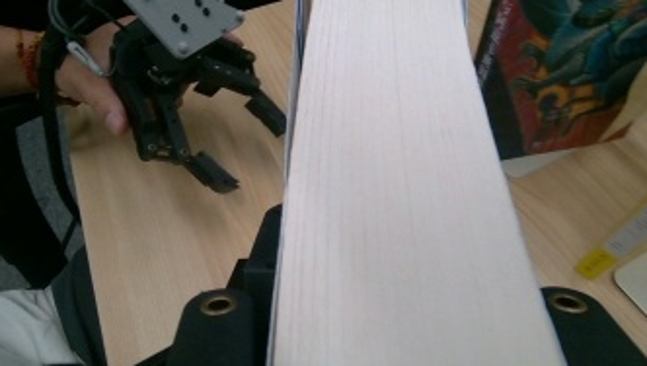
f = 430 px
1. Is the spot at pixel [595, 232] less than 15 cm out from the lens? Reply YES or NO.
NO.
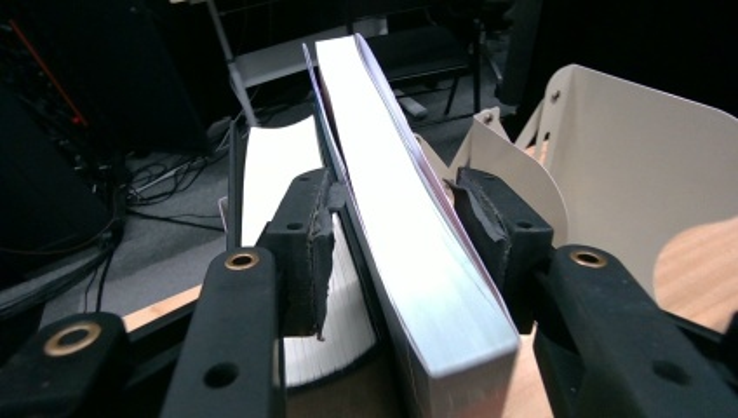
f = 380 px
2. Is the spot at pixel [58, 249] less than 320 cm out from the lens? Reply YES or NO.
YES.
